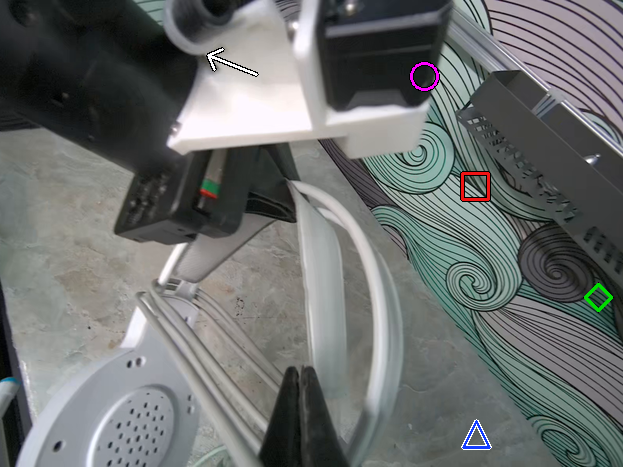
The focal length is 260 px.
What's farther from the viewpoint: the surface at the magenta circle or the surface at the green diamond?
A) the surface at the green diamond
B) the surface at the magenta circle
A
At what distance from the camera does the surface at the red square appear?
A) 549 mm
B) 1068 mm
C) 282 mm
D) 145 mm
A
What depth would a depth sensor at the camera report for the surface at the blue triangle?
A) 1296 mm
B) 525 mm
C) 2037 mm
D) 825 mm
B
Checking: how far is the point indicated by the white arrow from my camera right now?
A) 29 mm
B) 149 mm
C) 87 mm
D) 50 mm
C
